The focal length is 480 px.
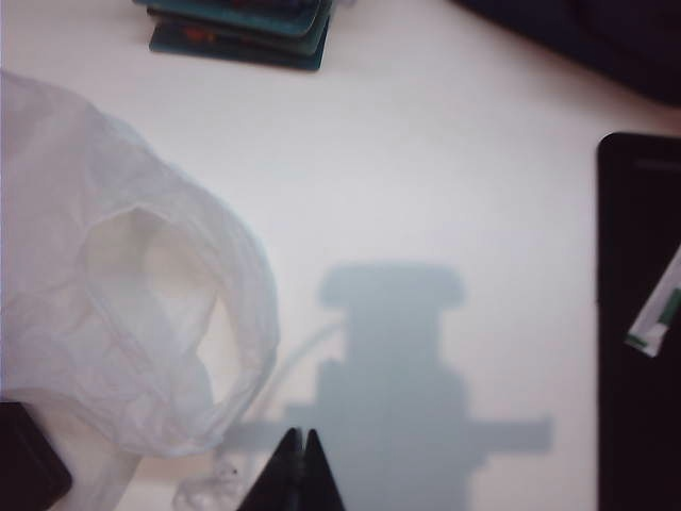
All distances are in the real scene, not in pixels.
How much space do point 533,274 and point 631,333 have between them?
6.8 cm

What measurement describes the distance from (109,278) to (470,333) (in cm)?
23.8

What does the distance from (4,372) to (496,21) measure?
15.20 inches

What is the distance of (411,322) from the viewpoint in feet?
1.015

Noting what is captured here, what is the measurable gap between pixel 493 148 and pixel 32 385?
1.023 ft

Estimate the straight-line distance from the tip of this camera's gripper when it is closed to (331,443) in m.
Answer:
0.211

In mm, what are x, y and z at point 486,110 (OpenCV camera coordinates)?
(100, -103, 346)

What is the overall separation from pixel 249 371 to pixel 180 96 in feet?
0.682

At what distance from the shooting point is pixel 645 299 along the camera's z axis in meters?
0.307

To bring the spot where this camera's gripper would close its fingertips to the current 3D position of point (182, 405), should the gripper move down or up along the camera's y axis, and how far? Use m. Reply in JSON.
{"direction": "down", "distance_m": 0.044}

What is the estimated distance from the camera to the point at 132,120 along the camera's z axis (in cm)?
34.9

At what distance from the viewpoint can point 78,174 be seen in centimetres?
27.8

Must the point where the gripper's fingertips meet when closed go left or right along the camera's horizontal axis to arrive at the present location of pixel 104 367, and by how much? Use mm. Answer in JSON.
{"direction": "left", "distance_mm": 116}

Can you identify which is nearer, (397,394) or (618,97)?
(397,394)

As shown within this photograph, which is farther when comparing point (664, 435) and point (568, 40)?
point (568, 40)

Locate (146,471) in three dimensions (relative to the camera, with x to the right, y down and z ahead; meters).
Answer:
(-0.119, 0.129, 0.290)

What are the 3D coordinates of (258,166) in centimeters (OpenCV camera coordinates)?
(-6.2, -6.1, 33.9)

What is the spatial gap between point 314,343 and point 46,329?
0.148 metres

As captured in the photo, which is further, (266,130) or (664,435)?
(266,130)

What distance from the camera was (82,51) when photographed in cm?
36.5

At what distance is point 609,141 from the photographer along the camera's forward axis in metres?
0.336

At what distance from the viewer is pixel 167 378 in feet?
0.848

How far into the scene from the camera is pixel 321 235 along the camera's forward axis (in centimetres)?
32.5

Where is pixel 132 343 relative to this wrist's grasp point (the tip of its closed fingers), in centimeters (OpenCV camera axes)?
(-10.4, 1.0, 16.0)

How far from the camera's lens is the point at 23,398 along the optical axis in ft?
0.820
